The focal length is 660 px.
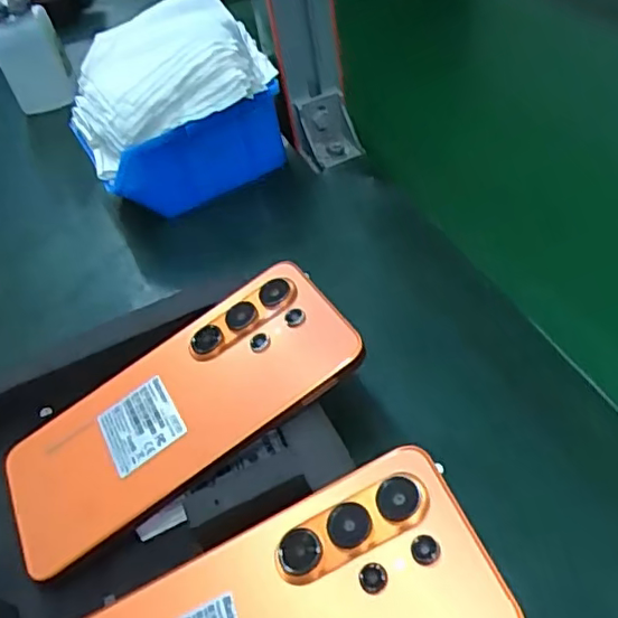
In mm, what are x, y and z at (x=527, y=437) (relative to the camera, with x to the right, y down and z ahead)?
(99, 58, 303)

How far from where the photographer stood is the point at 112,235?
0.473 meters

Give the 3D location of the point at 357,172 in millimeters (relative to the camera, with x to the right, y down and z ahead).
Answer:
(34, -95, 462)

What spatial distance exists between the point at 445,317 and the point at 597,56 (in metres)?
0.662

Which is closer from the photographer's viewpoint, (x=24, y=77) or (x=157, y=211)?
(x=157, y=211)

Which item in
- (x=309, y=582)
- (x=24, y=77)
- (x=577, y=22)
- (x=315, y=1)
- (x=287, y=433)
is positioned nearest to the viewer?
(x=309, y=582)

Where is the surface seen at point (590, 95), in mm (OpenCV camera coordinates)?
(387, -293, 911)

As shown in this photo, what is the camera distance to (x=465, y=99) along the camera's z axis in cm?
95.3

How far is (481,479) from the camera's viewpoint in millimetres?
295

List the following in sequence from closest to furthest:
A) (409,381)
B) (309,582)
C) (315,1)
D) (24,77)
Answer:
(309,582), (409,381), (24,77), (315,1)

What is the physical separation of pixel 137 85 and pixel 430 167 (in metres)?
0.681

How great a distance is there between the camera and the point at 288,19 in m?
0.742

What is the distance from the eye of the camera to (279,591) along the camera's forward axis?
233mm

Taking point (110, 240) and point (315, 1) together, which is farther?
point (315, 1)

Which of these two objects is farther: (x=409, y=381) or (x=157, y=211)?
(x=157, y=211)

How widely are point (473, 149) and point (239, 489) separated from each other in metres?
0.815

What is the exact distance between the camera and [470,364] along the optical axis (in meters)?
0.330

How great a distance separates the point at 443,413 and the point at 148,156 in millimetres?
251

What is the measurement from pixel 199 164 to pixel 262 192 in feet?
0.159

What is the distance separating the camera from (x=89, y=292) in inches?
16.88

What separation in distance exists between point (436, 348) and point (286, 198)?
0.169m

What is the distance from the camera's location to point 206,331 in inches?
12.52

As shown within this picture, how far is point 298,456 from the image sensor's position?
277mm
